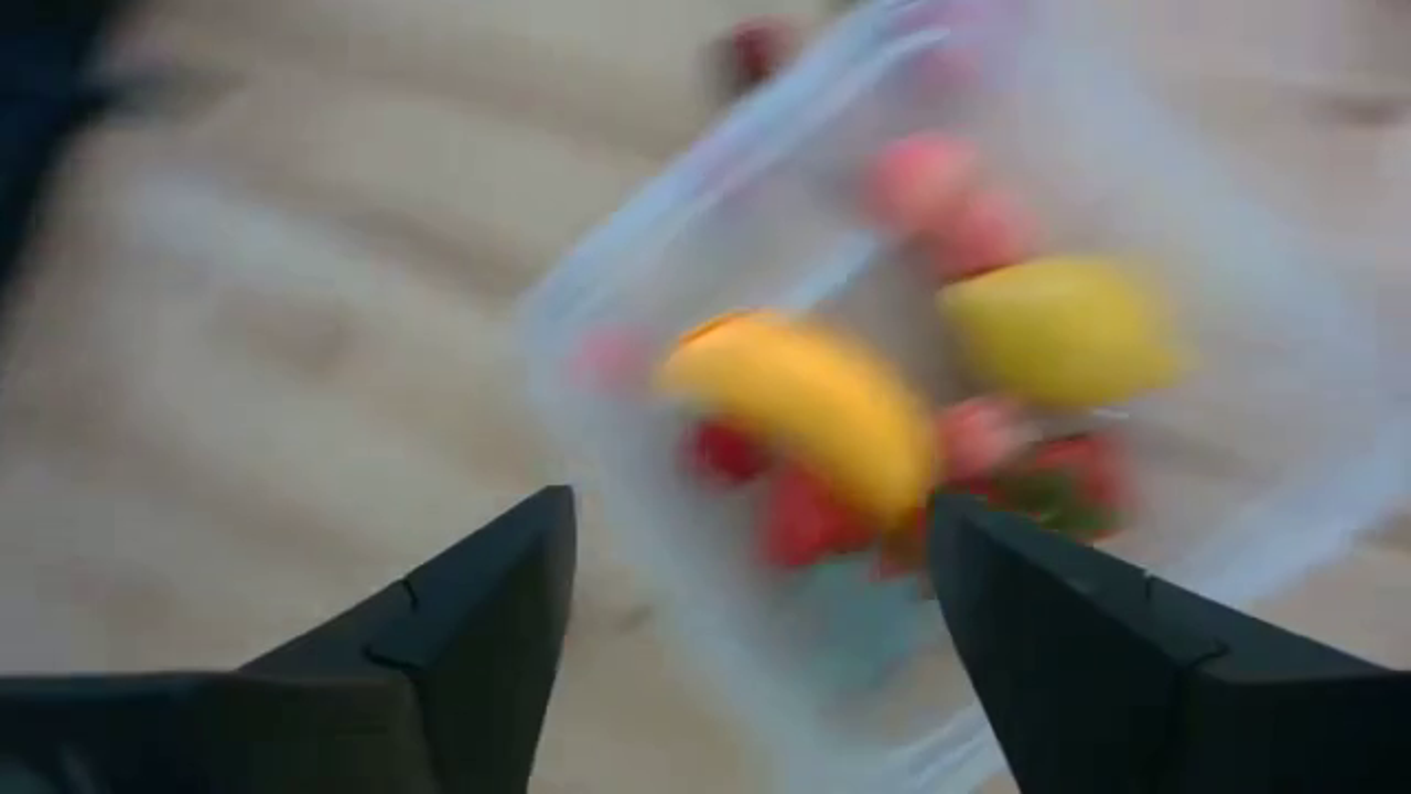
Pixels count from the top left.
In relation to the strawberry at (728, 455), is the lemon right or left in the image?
right

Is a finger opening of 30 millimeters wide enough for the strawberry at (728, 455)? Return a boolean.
true

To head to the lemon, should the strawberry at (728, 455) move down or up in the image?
up

